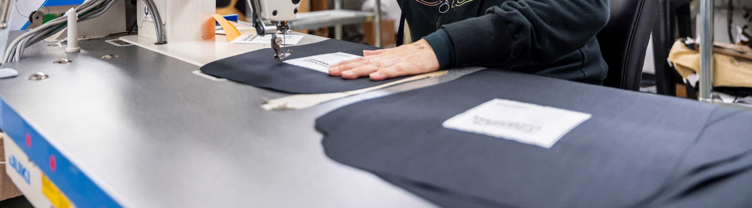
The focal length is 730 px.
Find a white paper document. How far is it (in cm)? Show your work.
Position in the image: (517, 121)
Edges: (443, 121), (586, 120)
Size in the image = sqrt((586 - 443)**2 + (121 - 120)**2) = 143 px
True size ~ 19.0 cm
Distance from the camera = focal length * true size / size in the image = 730 * 19.0 / 143 = 97.0 cm
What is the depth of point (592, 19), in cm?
135.3
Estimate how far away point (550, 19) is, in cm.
132.1
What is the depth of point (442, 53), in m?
1.282
